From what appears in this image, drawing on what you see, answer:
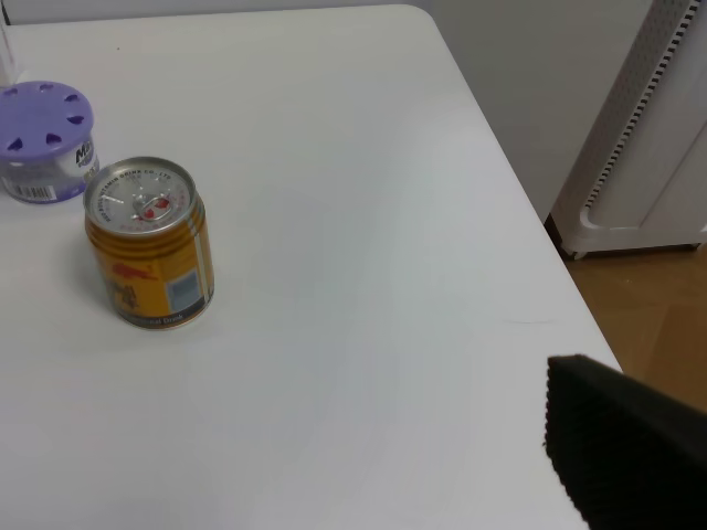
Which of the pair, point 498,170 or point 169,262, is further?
point 498,170

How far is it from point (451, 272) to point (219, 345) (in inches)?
6.47

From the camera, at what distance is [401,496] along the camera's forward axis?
1.175 feet

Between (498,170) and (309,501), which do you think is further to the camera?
(498,170)

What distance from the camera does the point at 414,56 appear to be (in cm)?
62.4

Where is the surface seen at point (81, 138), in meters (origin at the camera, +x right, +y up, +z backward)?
(-0.177, 0.082, -0.440)

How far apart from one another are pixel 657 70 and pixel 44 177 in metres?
0.996

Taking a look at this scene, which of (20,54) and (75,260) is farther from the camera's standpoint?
(20,54)

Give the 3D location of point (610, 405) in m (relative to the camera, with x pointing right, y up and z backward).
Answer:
(0.036, -0.020, -0.095)

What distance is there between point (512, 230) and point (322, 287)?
152 millimetres

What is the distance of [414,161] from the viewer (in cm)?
53.2

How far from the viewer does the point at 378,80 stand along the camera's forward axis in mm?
596

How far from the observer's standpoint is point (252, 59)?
0.593m

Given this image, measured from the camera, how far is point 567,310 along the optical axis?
452 millimetres

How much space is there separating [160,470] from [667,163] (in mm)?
1175

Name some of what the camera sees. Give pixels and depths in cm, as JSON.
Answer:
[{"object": "white perforated stand", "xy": [651, 142], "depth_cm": 120.7}]

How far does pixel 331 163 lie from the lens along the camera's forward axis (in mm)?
520

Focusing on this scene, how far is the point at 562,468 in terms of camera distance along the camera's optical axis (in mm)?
109
